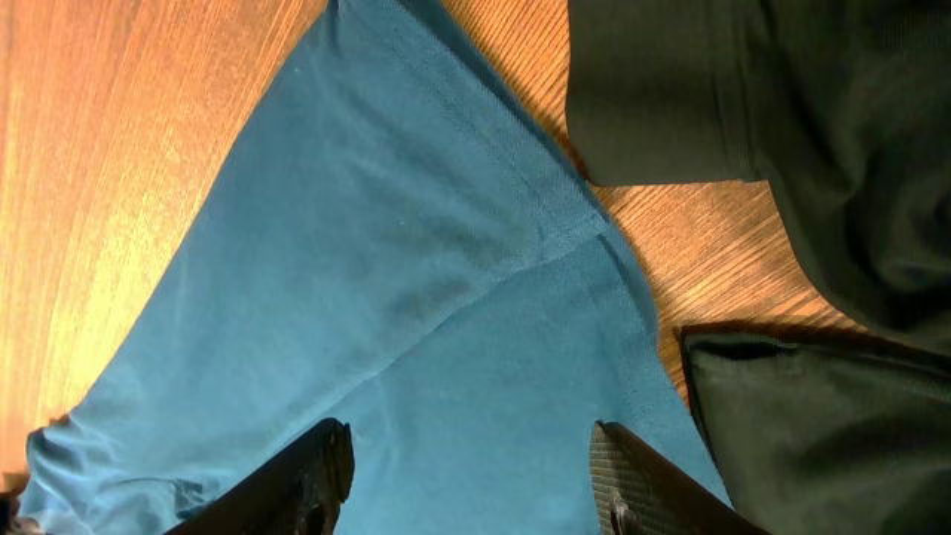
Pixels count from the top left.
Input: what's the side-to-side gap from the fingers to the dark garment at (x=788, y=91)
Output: 0.110 meters right
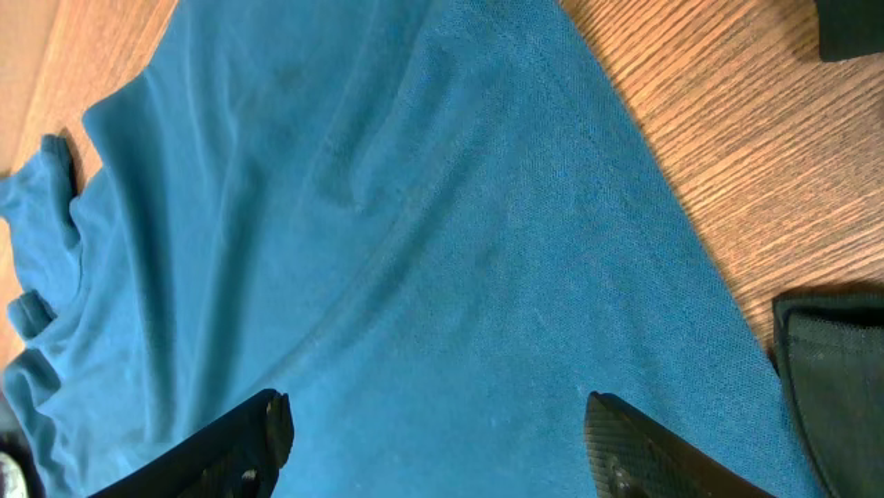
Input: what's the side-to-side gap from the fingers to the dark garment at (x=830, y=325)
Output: 0.135 meters right
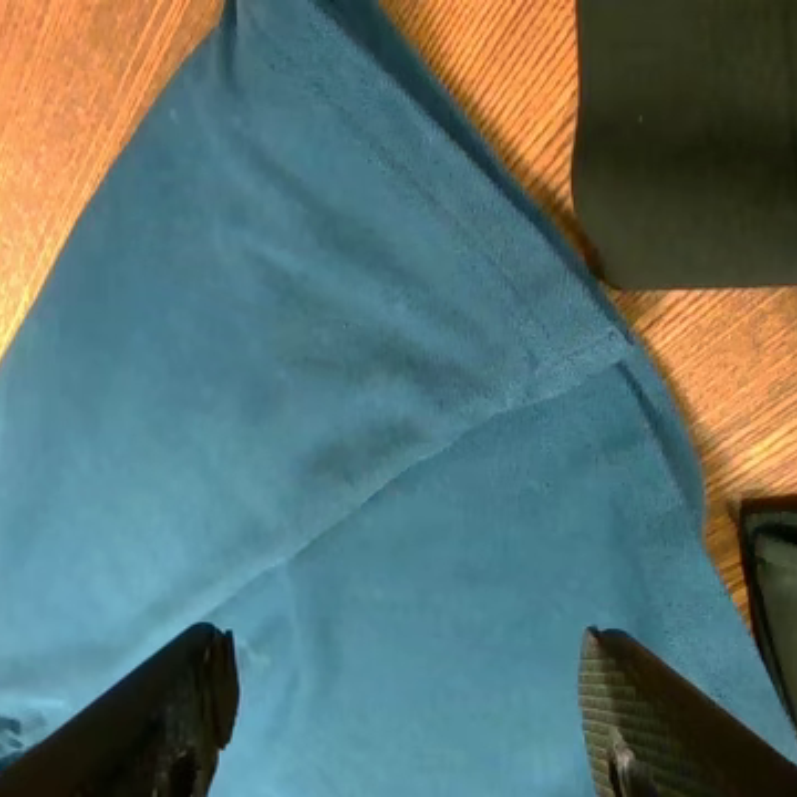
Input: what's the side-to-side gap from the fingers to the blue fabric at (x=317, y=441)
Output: 0.036 meters left
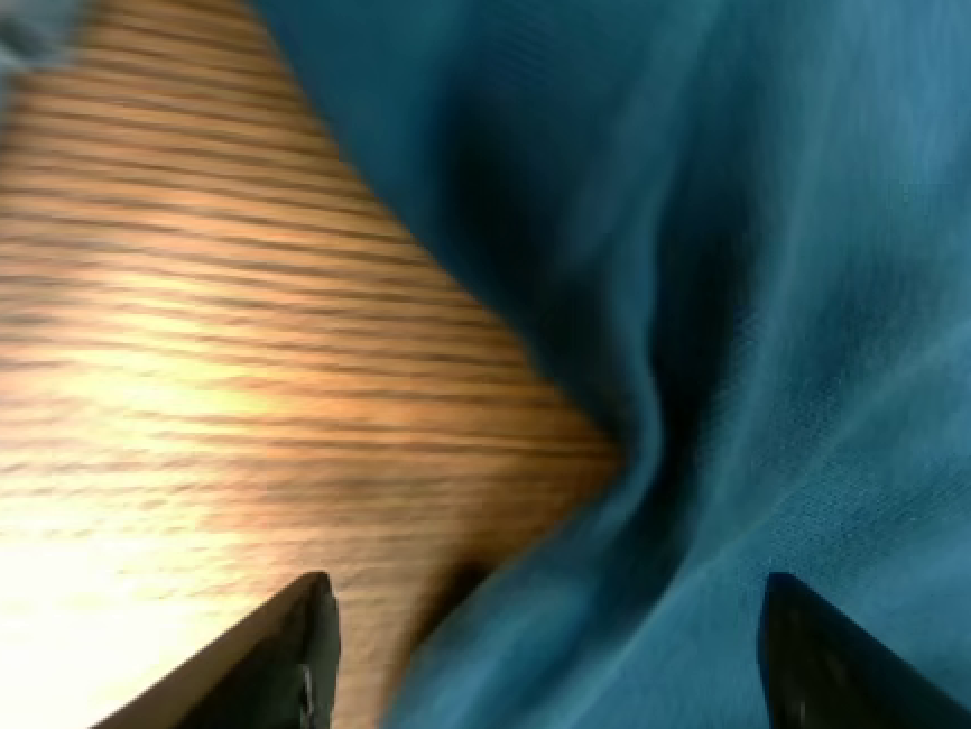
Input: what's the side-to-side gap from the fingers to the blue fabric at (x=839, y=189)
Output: 0.051 meters right
